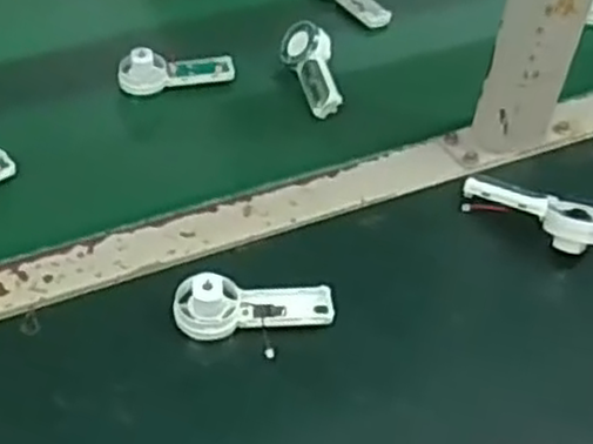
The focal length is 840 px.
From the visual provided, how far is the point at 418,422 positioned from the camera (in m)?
0.470

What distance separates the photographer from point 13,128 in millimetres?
631

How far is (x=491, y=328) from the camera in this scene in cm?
51.4

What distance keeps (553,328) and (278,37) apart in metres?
0.346

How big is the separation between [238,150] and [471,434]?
0.293m

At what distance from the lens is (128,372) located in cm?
47.6

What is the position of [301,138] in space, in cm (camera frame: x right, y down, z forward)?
(0.3, -6.6, 66.6)

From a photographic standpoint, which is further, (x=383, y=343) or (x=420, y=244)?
(x=420, y=244)

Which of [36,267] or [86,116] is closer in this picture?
[36,267]

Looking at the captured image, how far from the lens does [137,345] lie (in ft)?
1.603

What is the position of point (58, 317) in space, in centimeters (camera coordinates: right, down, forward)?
(-14.5, 5.8, 50.2)

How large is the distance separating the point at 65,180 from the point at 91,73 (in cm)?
11.6

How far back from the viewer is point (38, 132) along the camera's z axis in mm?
638

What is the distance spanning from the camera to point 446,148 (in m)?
0.640

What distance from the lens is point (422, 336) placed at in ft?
1.663

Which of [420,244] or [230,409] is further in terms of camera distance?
[420,244]

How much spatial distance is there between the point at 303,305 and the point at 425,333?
0.239 ft

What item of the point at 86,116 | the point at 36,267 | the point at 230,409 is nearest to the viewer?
the point at 230,409

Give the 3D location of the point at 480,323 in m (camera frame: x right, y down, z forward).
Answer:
(0.108, 0.060, 0.516)

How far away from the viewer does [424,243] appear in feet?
1.828

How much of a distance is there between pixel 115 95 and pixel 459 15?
0.317m

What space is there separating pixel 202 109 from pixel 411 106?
6.55 inches

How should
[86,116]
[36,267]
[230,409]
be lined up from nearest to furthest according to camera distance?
[230,409] < [36,267] < [86,116]
